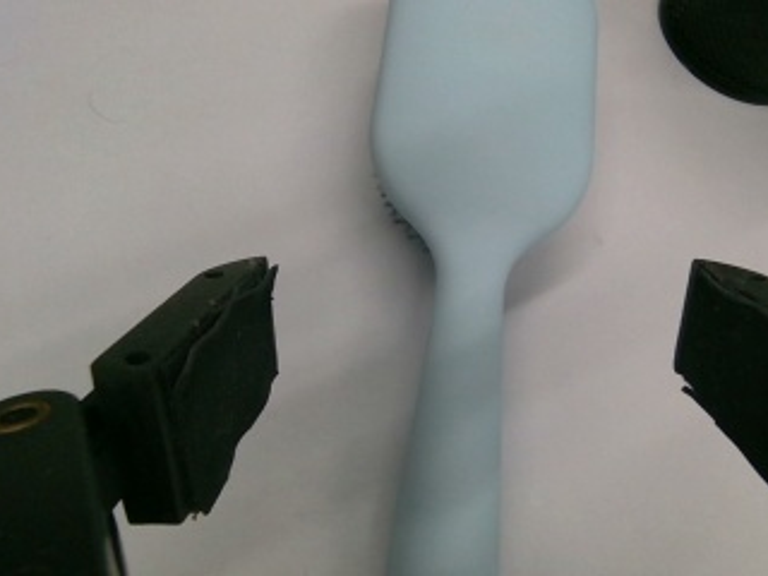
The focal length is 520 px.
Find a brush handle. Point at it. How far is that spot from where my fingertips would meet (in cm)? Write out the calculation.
Where the fingertips would meet: at (490, 297), depth ≈ 11.2 cm
Brush handle: at (445, 546), depth ≈ 12.9 cm
Ahead = object depth - fingertip depth = 12.9 - 11.2 = 1.7 cm
Right of the fingertips ≈ -0.9 cm
Down from the fingertips ≈ 6.2 cm
Straight-line distance = sqrt(ahead^2 + right^2 + down^2) = sqrt(1.7^2 + (-0.9)^2 + 6.2^2) = 6.5 cm
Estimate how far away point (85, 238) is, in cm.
16.7
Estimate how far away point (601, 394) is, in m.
0.177
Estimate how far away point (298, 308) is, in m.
0.171
